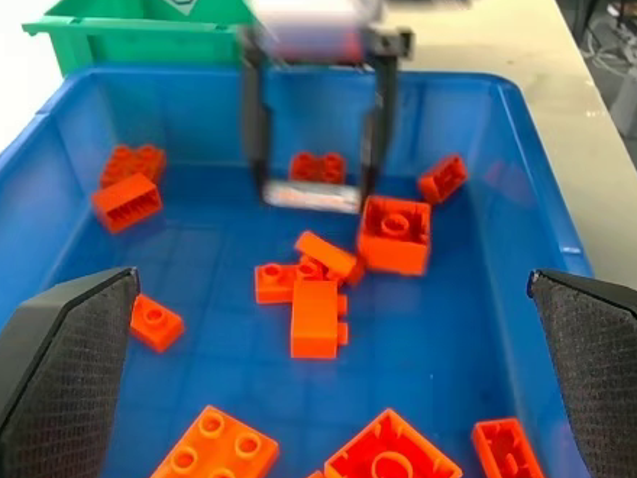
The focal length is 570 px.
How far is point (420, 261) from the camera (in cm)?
25.6
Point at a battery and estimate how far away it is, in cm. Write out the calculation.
Position in the image: (311, 197)
Edge pixels: (264, 193), (359, 200)
Span in the image = √((359 − 264)² + (200 − 193)²) = 95 px
Actual span ≈ 4.7 cm
Depth = focal length × actual span / span in the image = 570 × 4.7 / 95 = 28.2 cm
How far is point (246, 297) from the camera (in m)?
0.256
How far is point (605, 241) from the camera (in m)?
0.283
